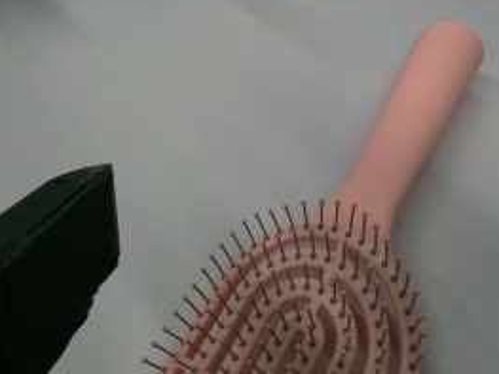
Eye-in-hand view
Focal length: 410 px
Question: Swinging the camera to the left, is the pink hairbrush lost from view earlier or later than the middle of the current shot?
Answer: earlier

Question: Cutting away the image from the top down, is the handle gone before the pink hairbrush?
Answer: yes

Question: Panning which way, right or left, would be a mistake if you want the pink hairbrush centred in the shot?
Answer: left

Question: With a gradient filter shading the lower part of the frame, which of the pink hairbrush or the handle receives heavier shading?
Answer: the pink hairbrush

